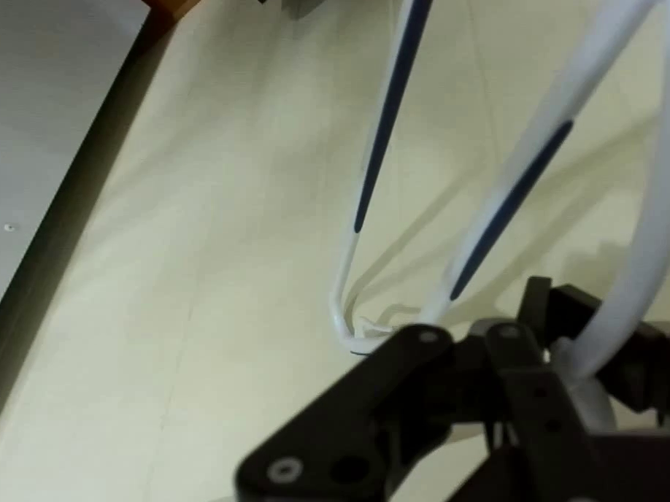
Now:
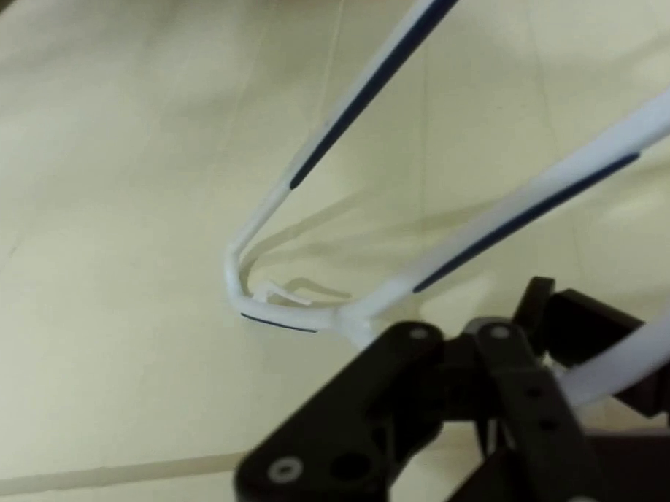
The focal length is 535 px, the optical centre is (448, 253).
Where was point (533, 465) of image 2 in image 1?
on the gripper
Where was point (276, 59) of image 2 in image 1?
[347, 87]
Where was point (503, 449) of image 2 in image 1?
on the gripper
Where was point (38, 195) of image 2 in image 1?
[195, 263]
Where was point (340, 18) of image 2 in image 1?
[392, 30]
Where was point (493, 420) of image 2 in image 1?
on the gripper
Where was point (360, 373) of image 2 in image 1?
on the gripper
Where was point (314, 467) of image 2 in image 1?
on the gripper
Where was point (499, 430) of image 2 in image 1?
on the gripper
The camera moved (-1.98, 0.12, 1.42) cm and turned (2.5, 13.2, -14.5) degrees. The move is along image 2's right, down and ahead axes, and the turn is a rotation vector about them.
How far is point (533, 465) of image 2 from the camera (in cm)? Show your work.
Match in image 1: it moves with the camera, so can't triangulate
Depth ≈ 7.7 cm
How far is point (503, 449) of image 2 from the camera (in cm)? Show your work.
Match in image 1: it moves with the camera, so can't triangulate
Depth ≈ 9.2 cm
